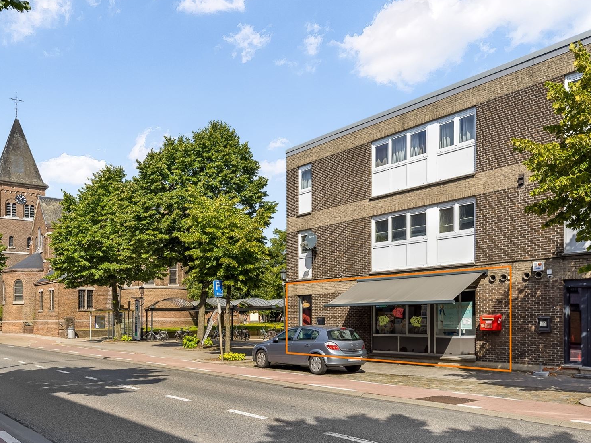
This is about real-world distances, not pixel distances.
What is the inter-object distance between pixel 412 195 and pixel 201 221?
8864 mm

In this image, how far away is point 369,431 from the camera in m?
9.82

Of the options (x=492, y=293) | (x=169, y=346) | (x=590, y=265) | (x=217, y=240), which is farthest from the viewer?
(x=169, y=346)

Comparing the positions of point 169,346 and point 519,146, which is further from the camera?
point 169,346

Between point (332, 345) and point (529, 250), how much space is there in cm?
677

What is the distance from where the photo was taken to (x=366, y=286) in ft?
77.1

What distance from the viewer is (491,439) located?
30.4 ft

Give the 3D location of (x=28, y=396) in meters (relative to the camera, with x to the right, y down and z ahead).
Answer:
(-6.30, 4.13, 14.01)

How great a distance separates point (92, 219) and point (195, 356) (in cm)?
1695

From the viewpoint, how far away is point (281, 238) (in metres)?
61.7

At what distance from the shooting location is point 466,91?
69.4 feet

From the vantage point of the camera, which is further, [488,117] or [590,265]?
[488,117]

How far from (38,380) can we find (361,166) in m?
14.6

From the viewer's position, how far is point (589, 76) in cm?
1262

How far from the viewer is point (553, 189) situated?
12.9m

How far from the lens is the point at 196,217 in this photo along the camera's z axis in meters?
26.1

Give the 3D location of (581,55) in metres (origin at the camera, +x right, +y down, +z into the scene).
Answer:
(6.15, -3.58, 13.11)

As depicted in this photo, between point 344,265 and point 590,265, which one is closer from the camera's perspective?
point 590,265

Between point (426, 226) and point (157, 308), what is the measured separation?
131 ft

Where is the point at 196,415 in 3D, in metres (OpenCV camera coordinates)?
(-1.84, 3.63, 11.19)

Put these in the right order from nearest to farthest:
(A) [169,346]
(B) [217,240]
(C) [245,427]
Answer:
(C) [245,427] < (B) [217,240] < (A) [169,346]

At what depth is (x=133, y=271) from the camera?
38.9 m

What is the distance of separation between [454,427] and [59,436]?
6.46 m
